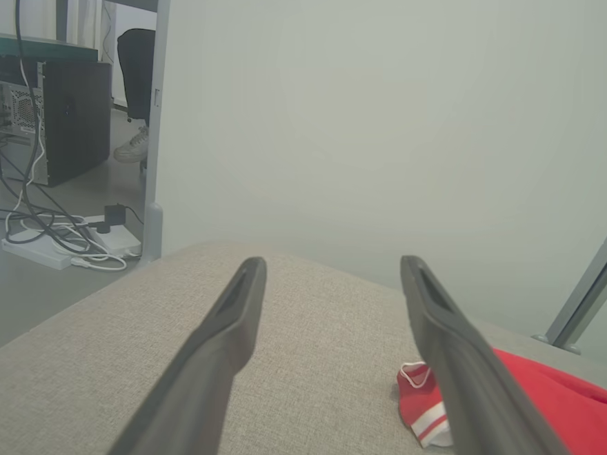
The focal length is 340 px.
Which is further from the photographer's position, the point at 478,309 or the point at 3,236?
the point at 3,236

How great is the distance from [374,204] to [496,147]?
0.25m

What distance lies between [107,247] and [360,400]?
104.1 cm

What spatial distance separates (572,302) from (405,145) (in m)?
0.48

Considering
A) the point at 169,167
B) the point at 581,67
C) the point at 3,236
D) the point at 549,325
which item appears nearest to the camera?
the point at 581,67

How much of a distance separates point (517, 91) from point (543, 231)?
27.1 cm

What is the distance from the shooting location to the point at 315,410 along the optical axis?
0.826ft

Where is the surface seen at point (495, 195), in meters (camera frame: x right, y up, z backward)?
(0.372, 0.063, -0.625)

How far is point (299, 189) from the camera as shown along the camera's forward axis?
74.3 cm

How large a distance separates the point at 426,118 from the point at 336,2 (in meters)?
0.26

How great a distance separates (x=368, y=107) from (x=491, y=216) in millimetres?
323

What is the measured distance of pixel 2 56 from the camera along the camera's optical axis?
117.2cm

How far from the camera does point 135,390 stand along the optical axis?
250mm

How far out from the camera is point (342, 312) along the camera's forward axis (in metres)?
0.38

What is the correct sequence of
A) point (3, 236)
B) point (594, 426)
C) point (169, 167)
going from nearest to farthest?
1. point (594, 426)
2. point (169, 167)
3. point (3, 236)

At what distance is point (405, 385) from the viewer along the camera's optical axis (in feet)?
0.87

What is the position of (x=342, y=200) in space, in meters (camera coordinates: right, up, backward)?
(0.084, 0.057, -0.721)

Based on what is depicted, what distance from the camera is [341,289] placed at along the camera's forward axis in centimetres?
43.5

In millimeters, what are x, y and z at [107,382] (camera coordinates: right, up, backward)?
(-144, -114, -255)

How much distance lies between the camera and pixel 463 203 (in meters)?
0.65

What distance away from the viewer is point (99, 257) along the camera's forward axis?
104.0 centimetres

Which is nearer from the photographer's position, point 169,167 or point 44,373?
point 44,373

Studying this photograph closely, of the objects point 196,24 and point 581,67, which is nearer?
point 581,67
